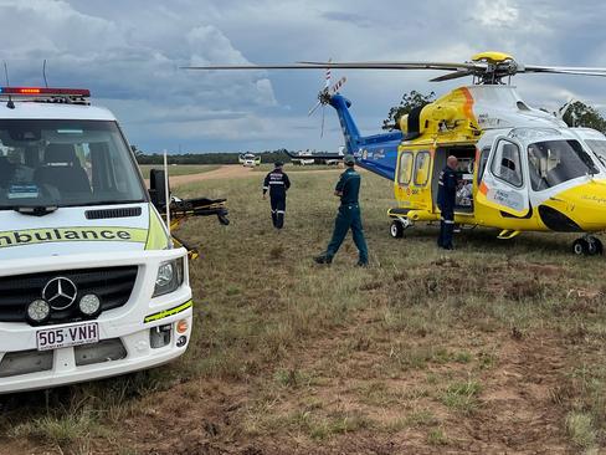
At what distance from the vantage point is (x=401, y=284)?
865 cm

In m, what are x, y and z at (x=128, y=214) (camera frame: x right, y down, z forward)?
(-1.38, -0.10, 5.14)

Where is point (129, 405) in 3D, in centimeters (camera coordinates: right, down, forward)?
(-126, 130, 472)

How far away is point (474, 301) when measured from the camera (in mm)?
7577

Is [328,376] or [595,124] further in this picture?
[595,124]

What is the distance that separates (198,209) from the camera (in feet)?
28.6

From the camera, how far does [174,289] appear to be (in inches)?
189

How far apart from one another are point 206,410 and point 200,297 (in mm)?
3786

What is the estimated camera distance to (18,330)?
13.2 ft

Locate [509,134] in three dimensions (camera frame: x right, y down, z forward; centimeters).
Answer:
(348, -156, 1122)

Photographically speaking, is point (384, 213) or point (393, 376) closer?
point (393, 376)

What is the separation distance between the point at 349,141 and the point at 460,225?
5.25 metres

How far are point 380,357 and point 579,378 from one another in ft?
5.14

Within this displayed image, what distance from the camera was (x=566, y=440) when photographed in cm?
405

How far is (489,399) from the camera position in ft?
15.7

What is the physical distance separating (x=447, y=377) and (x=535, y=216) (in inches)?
245

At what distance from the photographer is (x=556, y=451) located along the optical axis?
12.9 feet

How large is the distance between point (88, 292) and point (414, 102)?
47.1 metres

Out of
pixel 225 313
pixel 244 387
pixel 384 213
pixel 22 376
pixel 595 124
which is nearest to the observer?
pixel 22 376

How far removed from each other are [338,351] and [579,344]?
217cm

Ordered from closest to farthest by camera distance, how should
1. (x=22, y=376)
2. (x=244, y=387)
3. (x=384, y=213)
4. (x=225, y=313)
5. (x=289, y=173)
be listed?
(x=22, y=376) → (x=244, y=387) → (x=225, y=313) → (x=384, y=213) → (x=289, y=173)

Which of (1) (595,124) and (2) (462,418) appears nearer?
(2) (462,418)

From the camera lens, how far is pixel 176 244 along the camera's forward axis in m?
6.05
